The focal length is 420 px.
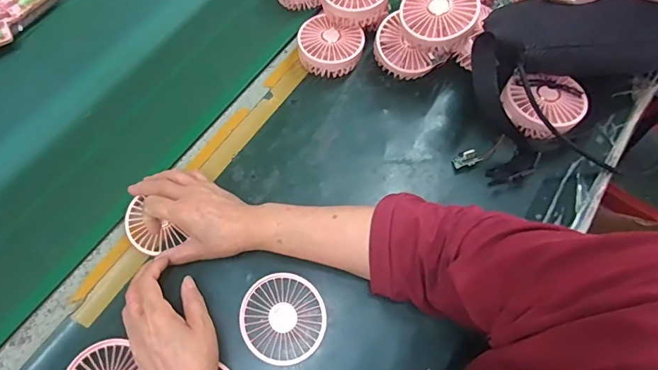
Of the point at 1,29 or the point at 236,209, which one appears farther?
the point at 1,29

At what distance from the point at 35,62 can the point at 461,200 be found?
0.66 m

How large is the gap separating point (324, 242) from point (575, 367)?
250mm

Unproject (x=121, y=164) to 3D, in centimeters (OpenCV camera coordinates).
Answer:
(-29.8, -2.9, 57.5)

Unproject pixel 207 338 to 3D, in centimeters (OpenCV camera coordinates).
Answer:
(-11.8, 14.6, 40.5)

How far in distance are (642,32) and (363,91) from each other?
36.0 cm

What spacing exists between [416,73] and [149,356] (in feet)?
1.48

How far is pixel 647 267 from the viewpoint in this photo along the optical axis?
0.819 ft

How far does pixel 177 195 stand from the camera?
18.14 inches

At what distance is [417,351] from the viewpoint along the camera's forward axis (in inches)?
17.86

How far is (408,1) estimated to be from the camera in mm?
528

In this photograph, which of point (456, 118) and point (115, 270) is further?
point (456, 118)

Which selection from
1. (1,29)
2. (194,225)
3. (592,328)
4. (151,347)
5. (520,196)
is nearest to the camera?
(592,328)

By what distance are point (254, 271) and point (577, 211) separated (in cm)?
37.8

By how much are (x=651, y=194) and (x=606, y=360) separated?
1.38 metres

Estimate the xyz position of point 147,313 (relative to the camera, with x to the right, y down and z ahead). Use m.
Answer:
(-0.175, 0.122, 0.396)

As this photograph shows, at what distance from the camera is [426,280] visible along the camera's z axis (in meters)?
0.44

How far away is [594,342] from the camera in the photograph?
23.5cm

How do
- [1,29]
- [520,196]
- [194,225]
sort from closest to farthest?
1. [194,225]
2. [520,196]
3. [1,29]

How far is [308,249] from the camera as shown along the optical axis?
454mm

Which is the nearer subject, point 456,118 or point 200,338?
point 200,338

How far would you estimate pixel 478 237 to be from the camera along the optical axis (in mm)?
393

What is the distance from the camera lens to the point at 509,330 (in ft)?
1.04
